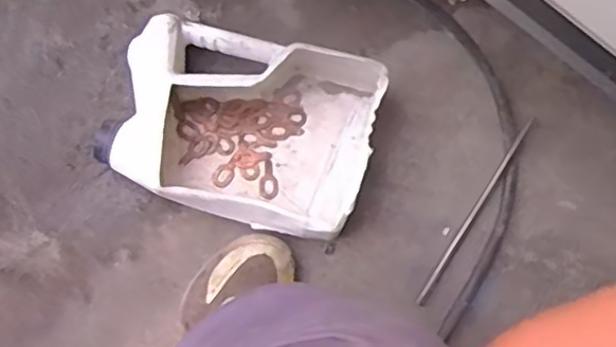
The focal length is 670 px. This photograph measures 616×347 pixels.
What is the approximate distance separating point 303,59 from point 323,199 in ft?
0.56

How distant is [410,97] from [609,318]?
0.62 meters

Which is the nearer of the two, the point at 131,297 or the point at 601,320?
the point at 601,320

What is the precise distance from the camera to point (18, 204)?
76.2 centimetres

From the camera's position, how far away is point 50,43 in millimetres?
781

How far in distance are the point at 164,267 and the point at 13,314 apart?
197 millimetres

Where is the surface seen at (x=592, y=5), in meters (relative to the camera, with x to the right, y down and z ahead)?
(0.192, -0.114, 0.469)

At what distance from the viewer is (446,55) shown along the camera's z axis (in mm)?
831

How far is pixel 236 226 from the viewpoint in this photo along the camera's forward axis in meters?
0.78

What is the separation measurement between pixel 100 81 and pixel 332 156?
299 millimetres

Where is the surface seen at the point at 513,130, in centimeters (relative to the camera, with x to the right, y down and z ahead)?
(24.1, -5.2, 81.7)

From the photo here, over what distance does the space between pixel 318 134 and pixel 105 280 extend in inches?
12.12

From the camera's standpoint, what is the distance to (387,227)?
2.668ft

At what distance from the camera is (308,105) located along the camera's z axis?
32.34 inches

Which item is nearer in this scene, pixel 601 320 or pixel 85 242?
pixel 601 320

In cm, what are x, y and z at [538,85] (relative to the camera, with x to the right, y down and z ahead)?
(26.9, -10.5, 81.5)

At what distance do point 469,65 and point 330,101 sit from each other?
0.569 feet

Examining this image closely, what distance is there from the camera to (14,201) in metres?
0.76

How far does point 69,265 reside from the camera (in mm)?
780

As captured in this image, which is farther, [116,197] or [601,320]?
[116,197]

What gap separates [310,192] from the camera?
805mm
